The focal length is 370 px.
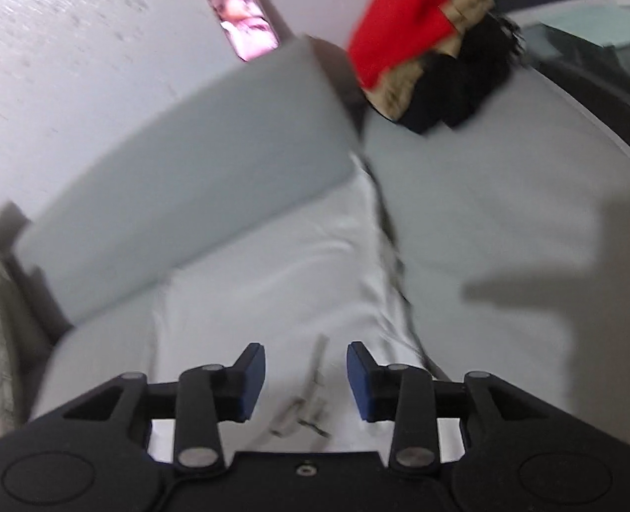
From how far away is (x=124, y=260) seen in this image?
709mm

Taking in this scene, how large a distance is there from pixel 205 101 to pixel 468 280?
0.513m

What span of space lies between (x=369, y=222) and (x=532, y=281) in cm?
25.7

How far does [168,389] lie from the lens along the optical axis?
0.087m

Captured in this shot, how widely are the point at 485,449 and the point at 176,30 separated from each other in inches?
29.84

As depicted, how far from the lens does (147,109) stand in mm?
676

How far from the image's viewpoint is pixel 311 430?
1.057 feet

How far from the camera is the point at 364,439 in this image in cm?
29.3

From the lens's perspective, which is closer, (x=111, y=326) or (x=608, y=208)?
(x=608, y=208)

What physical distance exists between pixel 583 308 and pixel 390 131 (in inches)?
15.15

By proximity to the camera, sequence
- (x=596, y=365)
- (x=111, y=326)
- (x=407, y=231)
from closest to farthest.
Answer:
(x=596, y=365) < (x=407, y=231) < (x=111, y=326)

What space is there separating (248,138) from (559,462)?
624mm

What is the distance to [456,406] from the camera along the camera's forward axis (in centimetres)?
8.6

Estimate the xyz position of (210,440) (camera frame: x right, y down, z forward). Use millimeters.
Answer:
(-19, 34, 61)

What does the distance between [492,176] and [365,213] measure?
0.209 metres

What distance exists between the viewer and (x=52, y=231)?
27.90 inches

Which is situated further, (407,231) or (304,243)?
(304,243)

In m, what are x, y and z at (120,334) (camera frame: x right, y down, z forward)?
(-0.369, 0.147, 0.630)

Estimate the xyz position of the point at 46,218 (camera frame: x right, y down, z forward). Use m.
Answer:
(-0.626, -0.095, 0.705)

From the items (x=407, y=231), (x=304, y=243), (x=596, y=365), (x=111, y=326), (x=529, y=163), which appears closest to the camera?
(x=596, y=365)

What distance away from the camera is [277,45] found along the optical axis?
2.001 ft

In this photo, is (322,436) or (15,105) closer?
(322,436)

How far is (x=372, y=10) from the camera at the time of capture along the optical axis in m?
0.484
